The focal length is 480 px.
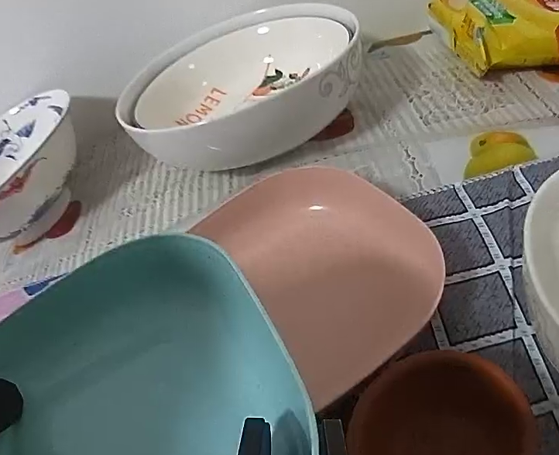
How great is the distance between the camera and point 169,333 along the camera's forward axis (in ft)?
0.543

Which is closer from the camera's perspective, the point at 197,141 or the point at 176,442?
the point at 176,442

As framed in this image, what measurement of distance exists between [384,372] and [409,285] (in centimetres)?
5.5

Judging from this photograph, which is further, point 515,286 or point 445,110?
point 445,110

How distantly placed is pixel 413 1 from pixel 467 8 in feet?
0.321

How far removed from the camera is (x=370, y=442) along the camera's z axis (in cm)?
16.9

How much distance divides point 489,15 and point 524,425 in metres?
0.311

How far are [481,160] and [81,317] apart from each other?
0.800 ft

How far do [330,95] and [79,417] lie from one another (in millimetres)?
240

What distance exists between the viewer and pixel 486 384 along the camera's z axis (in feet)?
0.543

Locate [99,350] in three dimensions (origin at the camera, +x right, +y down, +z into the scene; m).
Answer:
(-0.070, 0.045, 0.171)

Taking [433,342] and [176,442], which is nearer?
[176,442]

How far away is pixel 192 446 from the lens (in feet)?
0.441

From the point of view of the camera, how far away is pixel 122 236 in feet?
1.153

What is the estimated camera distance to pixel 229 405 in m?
0.137

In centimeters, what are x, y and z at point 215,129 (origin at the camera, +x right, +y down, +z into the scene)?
(-3.9, -6.1, 29.2)

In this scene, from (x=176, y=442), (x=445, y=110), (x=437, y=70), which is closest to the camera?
(x=176, y=442)

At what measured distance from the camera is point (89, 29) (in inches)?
16.54

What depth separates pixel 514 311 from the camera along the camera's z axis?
210mm

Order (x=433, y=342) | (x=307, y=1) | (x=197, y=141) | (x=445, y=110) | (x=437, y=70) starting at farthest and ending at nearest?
1. (x=307, y=1)
2. (x=437, y=70)
3. (x=445, y=110)
4. (x=197, y=141)
5. (x=433, y=342)

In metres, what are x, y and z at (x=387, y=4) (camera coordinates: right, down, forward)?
(0.104, -0.227, 0.433)

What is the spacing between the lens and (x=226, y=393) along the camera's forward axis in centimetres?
14.1

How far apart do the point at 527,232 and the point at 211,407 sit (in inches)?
5.28
